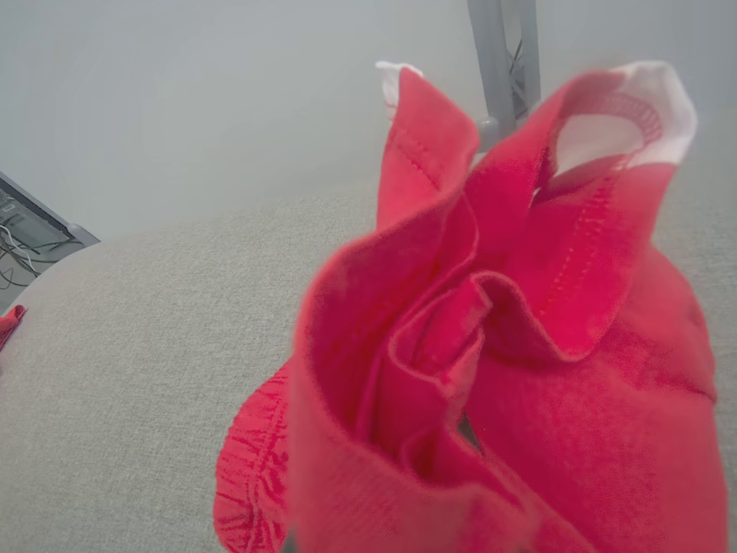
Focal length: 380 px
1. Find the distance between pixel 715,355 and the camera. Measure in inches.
5.2 inches
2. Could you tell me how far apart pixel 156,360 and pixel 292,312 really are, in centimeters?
10.3 centimeters
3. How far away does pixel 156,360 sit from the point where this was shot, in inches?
10.3 inches
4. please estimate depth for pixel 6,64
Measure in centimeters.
58.4 centimeters
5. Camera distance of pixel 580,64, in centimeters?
42.8 centimeters
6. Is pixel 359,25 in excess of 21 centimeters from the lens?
Yes
